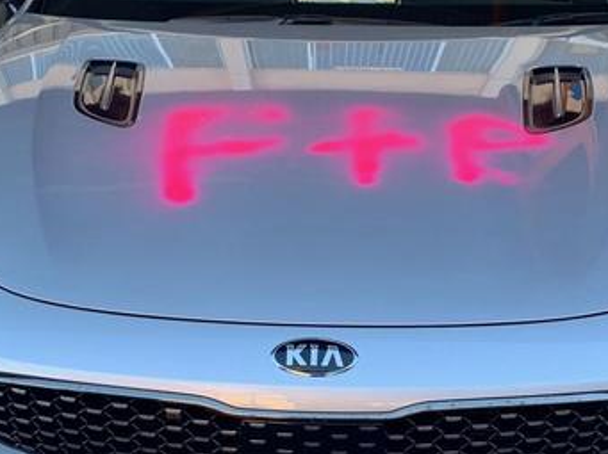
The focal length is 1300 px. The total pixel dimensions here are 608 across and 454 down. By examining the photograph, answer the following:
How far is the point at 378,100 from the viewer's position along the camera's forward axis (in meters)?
2.43

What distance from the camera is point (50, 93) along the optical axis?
2496 mm

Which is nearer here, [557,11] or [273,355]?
[273,355]

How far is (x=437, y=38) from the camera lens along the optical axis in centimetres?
277

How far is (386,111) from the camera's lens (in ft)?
7.83

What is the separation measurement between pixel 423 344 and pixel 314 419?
184 millimetres

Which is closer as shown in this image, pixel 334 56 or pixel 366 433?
pixel 366 433

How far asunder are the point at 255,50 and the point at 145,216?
28.9 inches

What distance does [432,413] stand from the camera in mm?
1771

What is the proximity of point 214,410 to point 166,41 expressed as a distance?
1.18m

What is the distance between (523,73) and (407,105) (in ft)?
0.96

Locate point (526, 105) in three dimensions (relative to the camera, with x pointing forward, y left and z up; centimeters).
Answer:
(242, -42, 23)

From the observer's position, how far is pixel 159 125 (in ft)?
7.71

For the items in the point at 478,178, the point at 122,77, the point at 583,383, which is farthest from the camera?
the point at 122,77

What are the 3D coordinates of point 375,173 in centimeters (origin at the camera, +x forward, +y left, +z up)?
(217, -12, 9)

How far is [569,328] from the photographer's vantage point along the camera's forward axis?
1817mm

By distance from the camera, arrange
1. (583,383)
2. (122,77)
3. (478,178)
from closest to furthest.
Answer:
(583,383), (478,178), (122,77)

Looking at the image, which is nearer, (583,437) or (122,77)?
(583,437)

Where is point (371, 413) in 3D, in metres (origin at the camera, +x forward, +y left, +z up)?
(1.76, -0.09, -0.25)

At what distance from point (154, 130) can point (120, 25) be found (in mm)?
626

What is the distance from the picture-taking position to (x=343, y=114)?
7.75 ft

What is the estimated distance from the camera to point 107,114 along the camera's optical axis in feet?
7.88

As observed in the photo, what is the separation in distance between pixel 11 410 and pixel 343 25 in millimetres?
1335
